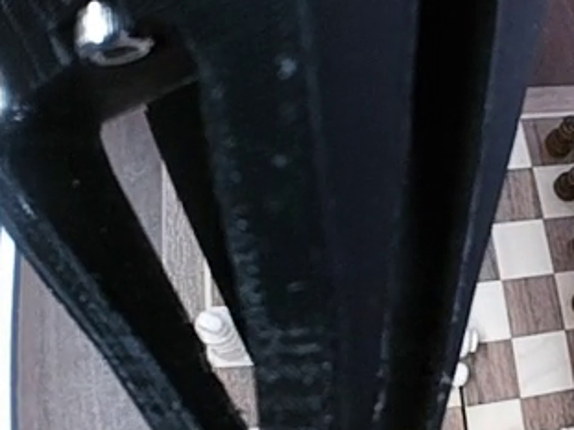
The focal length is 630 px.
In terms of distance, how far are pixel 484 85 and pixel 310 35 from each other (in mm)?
34

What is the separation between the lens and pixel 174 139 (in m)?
0.10

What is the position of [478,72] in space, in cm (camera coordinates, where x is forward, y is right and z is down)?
(6.8, 2.2, -1.6)

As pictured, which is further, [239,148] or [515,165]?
[515,165]

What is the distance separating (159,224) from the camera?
0.35m

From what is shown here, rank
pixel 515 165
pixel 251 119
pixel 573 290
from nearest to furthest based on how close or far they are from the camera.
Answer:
pixel 251 119 < pixel 573 290 < pixel 515 165

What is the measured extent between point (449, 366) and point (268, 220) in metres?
0.04

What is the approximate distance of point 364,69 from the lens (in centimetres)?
4.6

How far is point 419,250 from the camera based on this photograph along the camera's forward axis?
7.3cm

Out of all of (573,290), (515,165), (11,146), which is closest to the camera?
(11,146)

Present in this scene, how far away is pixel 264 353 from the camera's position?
0.06 m

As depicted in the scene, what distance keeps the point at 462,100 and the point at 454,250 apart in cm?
1.7

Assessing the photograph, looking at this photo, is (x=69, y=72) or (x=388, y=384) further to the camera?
(x=388, y=384)

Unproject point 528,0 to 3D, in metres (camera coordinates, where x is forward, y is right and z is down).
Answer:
(0.072, 0.030, -0.027)

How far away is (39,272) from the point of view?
7.4cm

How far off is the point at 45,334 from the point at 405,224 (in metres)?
0.31

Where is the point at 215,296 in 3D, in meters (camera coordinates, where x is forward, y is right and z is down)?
(0.313, -0.036, 0.041)

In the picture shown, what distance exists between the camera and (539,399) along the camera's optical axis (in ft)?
0.93

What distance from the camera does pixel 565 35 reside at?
0.39 meters

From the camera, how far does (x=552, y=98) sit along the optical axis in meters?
0.34

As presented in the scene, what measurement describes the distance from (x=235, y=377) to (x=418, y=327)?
236mm

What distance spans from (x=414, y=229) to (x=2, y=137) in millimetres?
49
